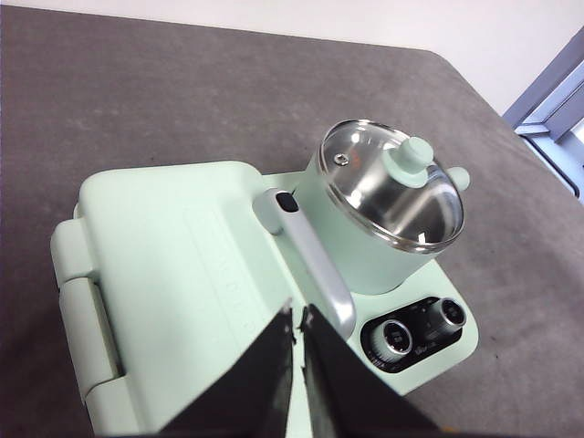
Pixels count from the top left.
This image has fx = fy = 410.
[request] What left-right shift would put the TCP in line with the lid @ <386, 180>? Use a full sentence.
[reply] The left/right displacement of the lid @ <386, 180> relative to the tool tip is 7.7 cm right.
[request] how far forward must the claw go to be level with the lid @ <386, 180>
Use a full sentence.
[reply] Only counting the approach direction, the lid @ <386, 180> is forward of the fingertip plane by 25.4 cm.
